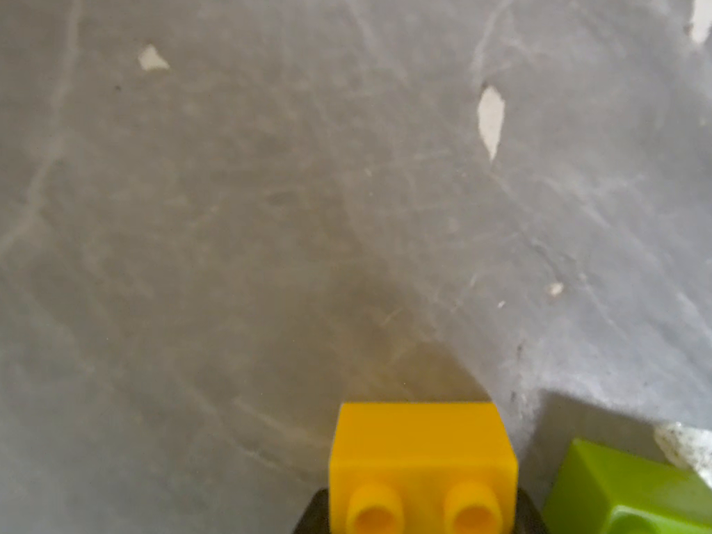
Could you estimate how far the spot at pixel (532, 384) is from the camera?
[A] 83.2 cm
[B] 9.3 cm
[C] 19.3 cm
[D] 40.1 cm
[B] 9.3 cm
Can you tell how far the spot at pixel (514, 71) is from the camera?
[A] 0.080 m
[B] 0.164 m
[A] 0.080 m
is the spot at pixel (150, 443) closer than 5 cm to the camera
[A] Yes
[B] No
[B] No
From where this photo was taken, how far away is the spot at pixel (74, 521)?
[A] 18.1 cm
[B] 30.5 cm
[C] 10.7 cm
[C] 10.7 cm
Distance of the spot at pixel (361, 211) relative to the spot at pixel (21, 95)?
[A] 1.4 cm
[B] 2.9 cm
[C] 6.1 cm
[C] 6.1 cm
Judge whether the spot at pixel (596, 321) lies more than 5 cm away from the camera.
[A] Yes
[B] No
[A] Yes
